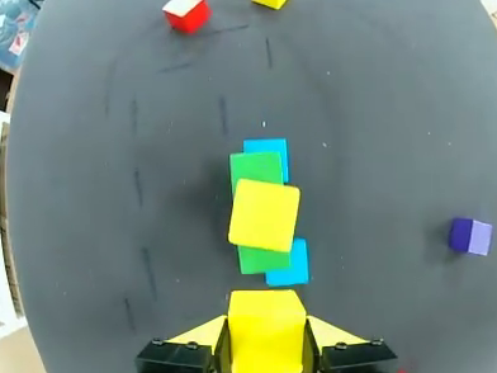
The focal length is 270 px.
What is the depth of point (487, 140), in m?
0.21
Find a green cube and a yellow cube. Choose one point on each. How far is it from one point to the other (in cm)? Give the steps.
Green cube: at (255, 260), depth ~ 15.6 cm
Yellow cube: at (266, 207), depth ~ 12.6 cm
Offset in the image plane ~ 3.1 cm
Depth offset = 15.6 - 12.6 = 3.0 cm
Distance = sqrt(offset in the image plane**2 + depth offset**2) = sqrt(3.1**2 + 3.0**2) = 4.3 cm
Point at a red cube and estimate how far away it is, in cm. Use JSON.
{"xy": [187, 10], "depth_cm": 17.7}
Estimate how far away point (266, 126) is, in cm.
21.1
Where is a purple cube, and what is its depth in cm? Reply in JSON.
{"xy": [472, 235], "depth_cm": 18.2}
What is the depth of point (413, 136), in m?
0.21
